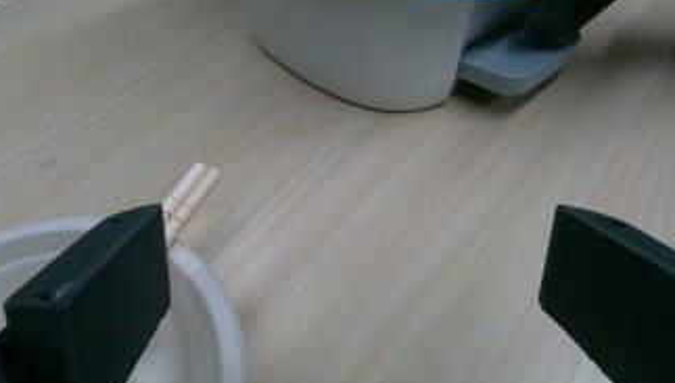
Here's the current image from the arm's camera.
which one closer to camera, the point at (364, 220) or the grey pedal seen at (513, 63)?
the point at (364, 220)
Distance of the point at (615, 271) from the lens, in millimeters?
80 mm
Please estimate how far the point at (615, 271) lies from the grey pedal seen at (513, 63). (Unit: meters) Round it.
0.18 m
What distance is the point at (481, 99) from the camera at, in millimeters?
266 mm
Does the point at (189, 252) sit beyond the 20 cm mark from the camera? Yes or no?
no
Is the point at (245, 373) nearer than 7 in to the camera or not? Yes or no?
yes
